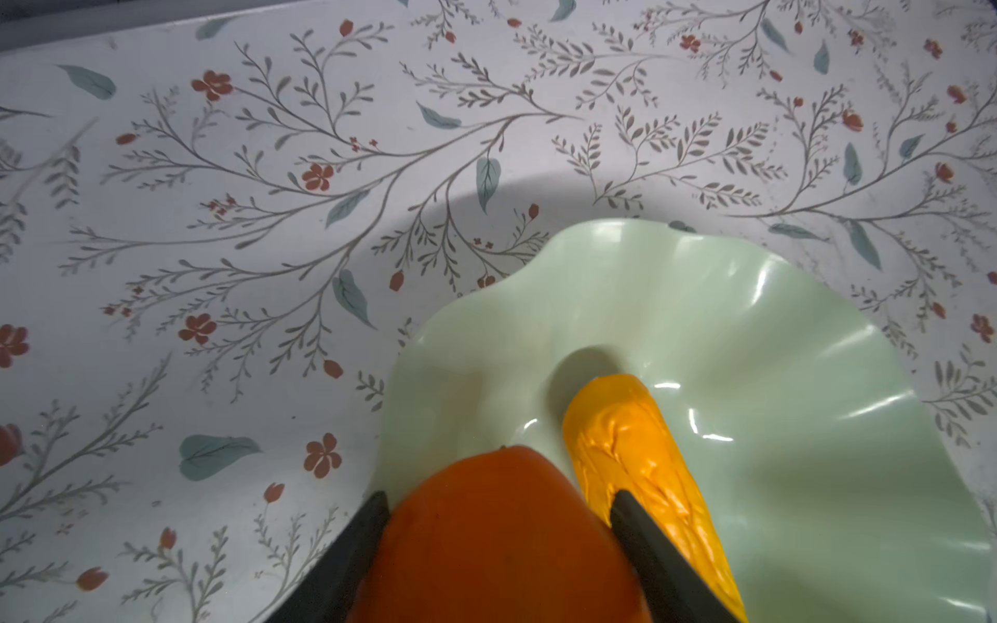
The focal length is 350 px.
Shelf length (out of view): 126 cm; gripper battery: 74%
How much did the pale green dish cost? Can't tell from a photo.
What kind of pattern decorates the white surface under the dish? It has a botanical pattern of curling stems, leaves and small reddish flowers.
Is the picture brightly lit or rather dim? Rather dim.
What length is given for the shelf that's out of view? 126 cm.
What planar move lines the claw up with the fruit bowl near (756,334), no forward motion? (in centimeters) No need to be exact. 11 to the right, 1 up
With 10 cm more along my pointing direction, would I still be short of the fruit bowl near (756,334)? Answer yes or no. No
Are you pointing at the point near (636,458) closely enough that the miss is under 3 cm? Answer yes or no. No
